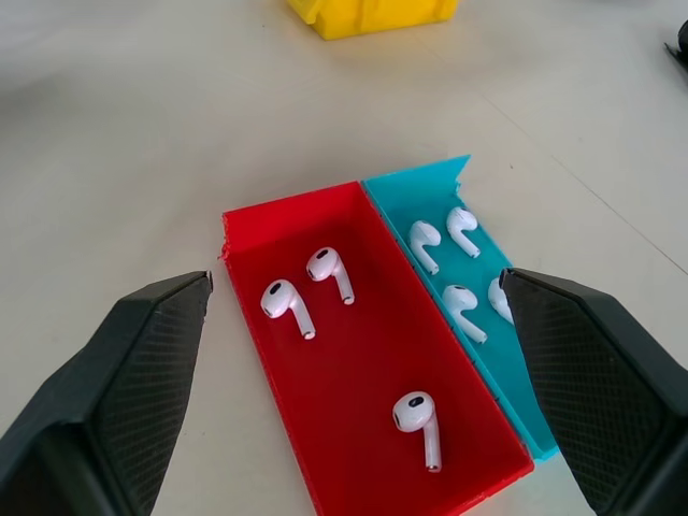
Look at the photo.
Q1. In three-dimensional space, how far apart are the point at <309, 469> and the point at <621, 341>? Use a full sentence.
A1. Taking depth into account, the point at <309, 469> and the point at <621, 341> are 15.5 cm apart.

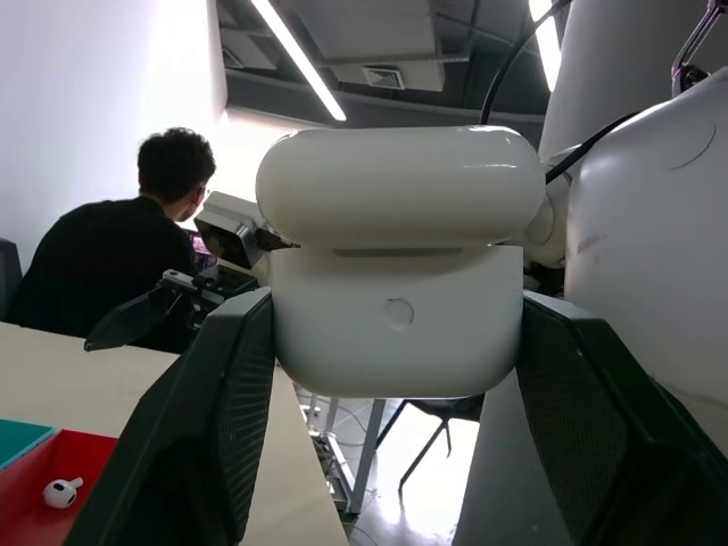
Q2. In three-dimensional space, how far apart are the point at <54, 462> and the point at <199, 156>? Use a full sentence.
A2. Taking depth into account, the point at <54, 462> and the point at <199, 156> are 81.9 cm apart.

